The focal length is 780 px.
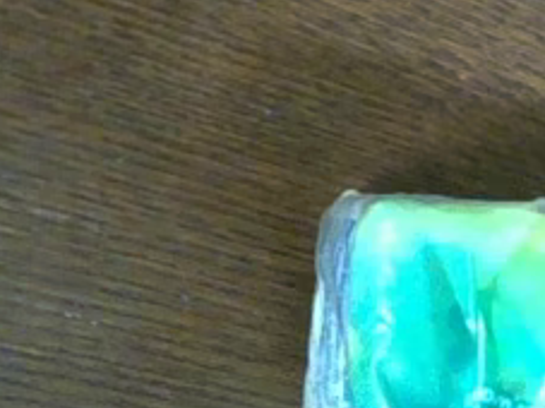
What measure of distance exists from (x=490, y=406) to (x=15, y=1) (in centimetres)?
8.2

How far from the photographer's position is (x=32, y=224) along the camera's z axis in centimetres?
11.2

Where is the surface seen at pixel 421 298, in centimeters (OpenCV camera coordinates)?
(1.7, 1.1, 8.5)

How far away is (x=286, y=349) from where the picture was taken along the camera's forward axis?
11.2 centimetres

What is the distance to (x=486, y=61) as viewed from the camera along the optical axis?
0.113 meters

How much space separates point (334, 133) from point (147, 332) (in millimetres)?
38

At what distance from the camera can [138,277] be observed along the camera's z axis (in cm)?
11.2

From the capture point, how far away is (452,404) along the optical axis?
0.269 feet

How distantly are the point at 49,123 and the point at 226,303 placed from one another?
3.4cm

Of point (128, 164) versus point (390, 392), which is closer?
point (390, 392)

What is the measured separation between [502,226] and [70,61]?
6.3 centimetres

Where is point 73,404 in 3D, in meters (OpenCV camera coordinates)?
(-0.027, 0.028, 0.112)

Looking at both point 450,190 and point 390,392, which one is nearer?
point 390,392

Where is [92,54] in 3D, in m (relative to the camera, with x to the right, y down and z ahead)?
(-0.024, -0.021, 0.113)

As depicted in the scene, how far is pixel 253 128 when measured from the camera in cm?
11.3

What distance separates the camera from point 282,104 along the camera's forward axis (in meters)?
0.113

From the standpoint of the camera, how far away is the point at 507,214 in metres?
0.087

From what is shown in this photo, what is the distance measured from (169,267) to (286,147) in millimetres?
23

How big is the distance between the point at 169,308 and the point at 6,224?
0.96 inches

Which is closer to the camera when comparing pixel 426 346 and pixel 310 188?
pixel 426 346

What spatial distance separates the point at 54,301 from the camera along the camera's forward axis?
0.112 metres
